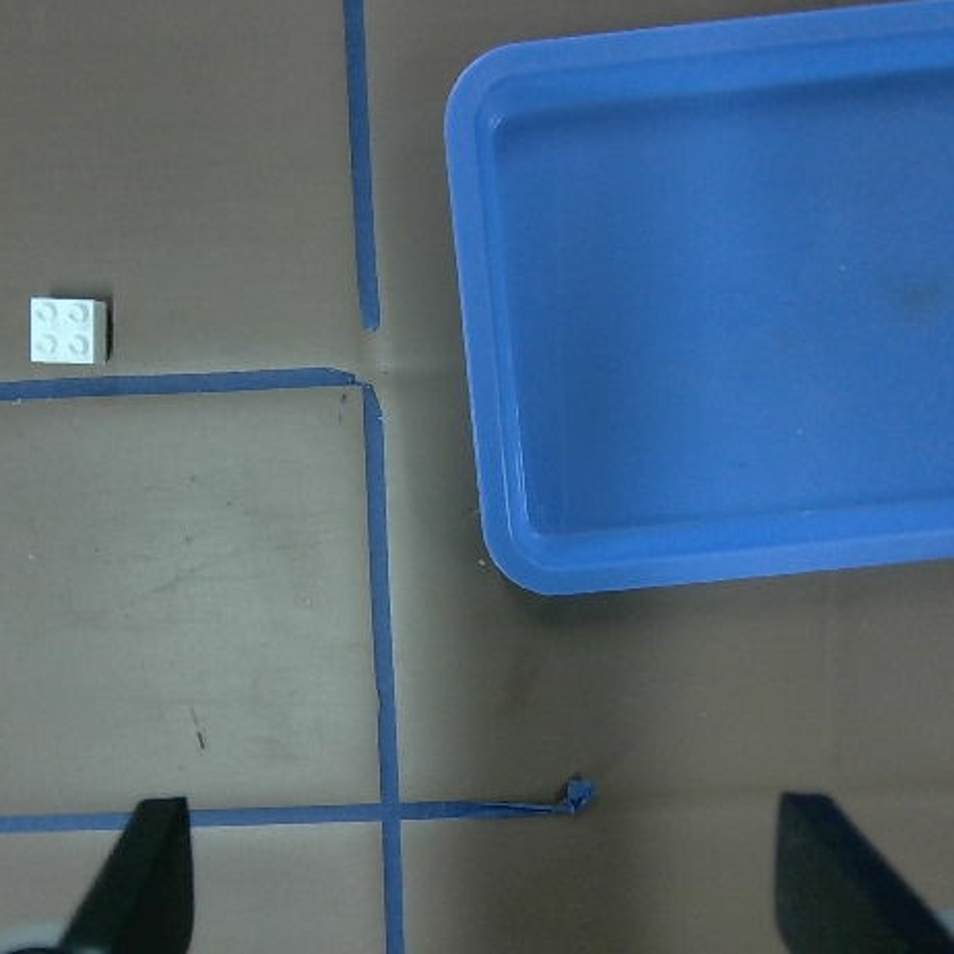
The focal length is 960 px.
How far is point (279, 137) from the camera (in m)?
0.48
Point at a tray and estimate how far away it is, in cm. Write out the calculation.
Position in the image: (760, 246)
Edge pixels: (753, 19), (805, 568)
Size in pixels = √((805 − 753)² + (568 − 19)²) = 551 px
Real size ≈ 26.4 cm
Depth = focal length × real size ÷ size in pixels = 960 × 26.4 ÷ 551 = 46.0 cm
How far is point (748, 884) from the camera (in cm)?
52.8
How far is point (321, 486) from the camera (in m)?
0.51
